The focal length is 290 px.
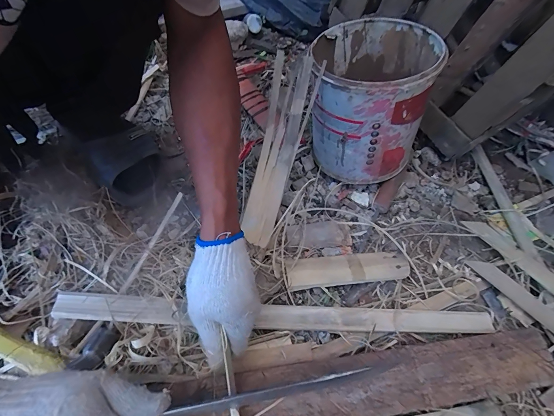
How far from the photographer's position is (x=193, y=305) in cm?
31.3

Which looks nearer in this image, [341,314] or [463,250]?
[341,314]

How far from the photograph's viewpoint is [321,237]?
474 millimetres

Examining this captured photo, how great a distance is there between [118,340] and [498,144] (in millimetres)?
789

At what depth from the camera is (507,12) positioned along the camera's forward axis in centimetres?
40.9

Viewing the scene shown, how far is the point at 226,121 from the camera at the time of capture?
0.315 metres

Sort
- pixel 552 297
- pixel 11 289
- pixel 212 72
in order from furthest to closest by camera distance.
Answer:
1. pixel 552 297
2. pixel 11 289
3. pixel 212 72

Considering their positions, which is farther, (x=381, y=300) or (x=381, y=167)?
(x=381, y=167)

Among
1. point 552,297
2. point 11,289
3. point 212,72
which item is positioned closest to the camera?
point 212,72

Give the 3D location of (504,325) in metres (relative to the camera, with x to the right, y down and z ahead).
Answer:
(0.326, 0.168, 0.422)

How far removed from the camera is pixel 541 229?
51.3 cm

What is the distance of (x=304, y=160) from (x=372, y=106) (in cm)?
18.1

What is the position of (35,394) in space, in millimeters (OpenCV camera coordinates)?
(-190, 147, 231)

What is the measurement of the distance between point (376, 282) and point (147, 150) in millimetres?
424

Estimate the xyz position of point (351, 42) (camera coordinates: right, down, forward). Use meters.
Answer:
(0.122, -0.272, 0.482)

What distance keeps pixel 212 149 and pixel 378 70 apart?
352mm

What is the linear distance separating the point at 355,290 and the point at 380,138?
8.91 inches

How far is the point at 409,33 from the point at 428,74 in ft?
0.426

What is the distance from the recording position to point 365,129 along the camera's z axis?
421 mm

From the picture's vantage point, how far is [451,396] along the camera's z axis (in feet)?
1.075

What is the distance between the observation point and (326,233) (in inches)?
18.75

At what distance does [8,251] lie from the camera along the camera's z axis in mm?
379

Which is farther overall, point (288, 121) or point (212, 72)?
point (288, 121)
